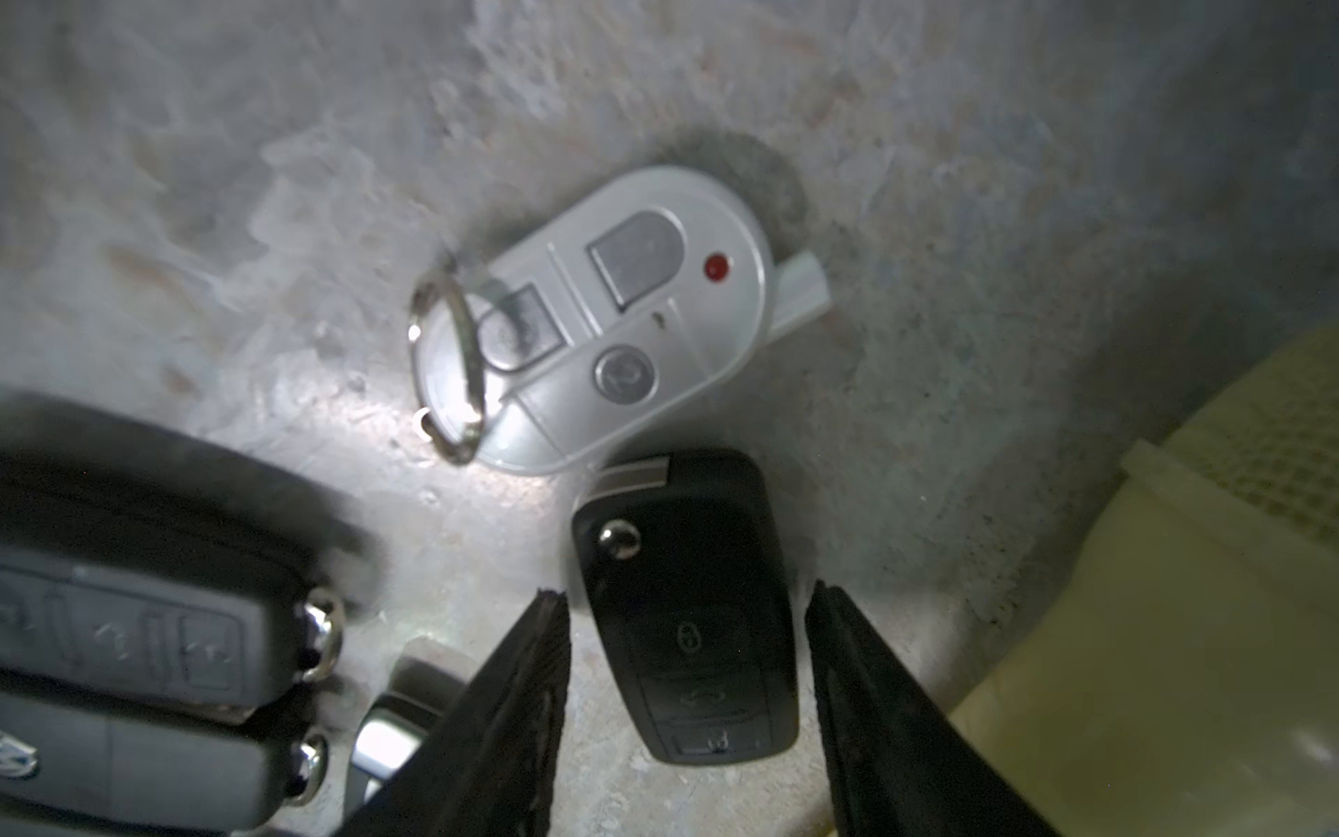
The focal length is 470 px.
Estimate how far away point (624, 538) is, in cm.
7.9
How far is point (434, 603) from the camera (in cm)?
9.7
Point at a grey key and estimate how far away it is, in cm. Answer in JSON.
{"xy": [639, 251], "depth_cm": 7.1}
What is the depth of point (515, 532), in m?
0.09
